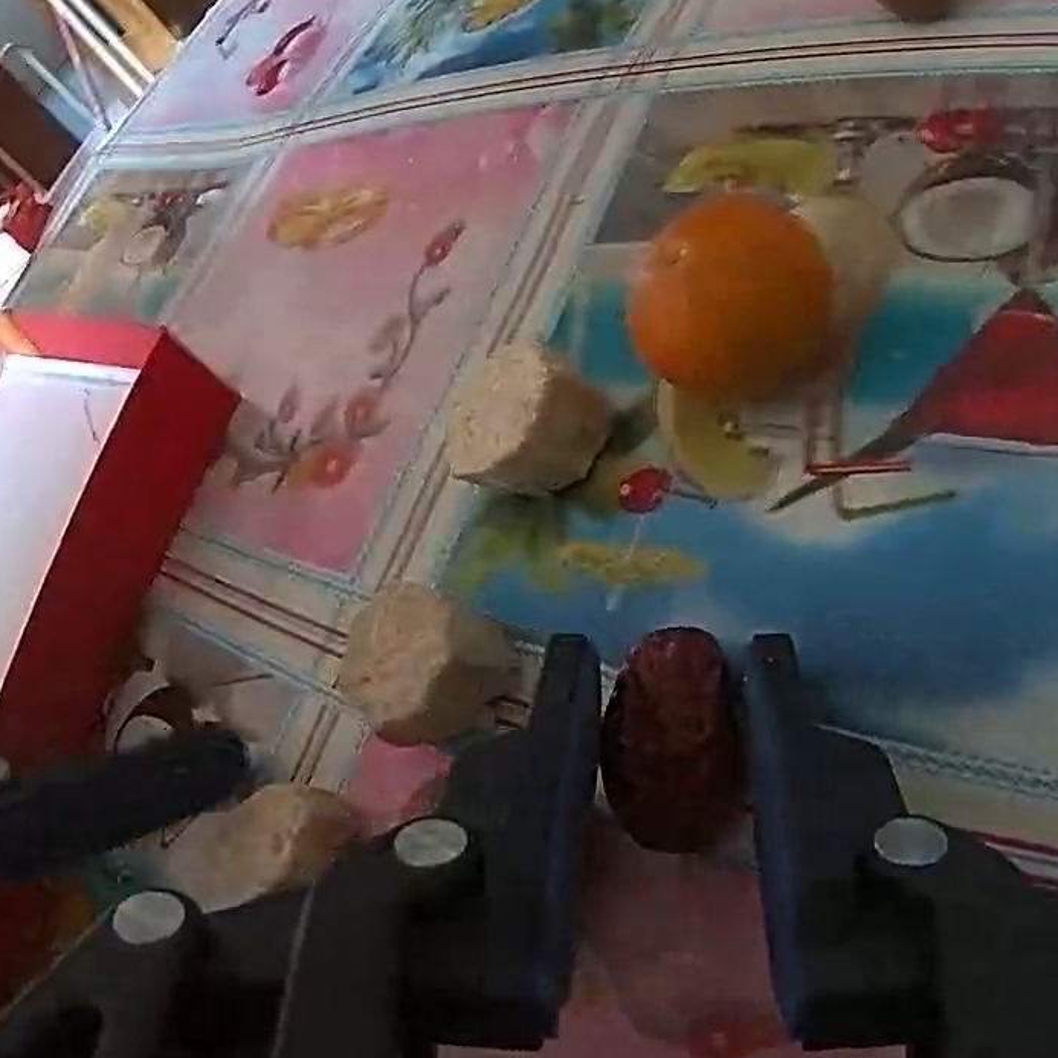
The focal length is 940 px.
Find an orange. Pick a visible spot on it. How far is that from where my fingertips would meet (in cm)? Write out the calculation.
Where the fingertips would meet: at (676, 678), depth ≈ 12.9 cm
Orange: at (735, 286), depth ≈ 13.7 cm
Ahead = object depth - fingertip depth = 13.7 - 12.9 = 0.8 cm
Right of the fingertips ≈ 0.9 cm
Down from the fingertips ≈ -5.6 cm
Straight-line distance = sqrt(ahead^2 + right^2 + down^2) = sqrt(0.8^2 + 0.9^2 + (-5.6)^2) = 5.7 cm
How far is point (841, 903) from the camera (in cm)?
7.3
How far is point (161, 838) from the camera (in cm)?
15.6
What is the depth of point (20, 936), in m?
0.155
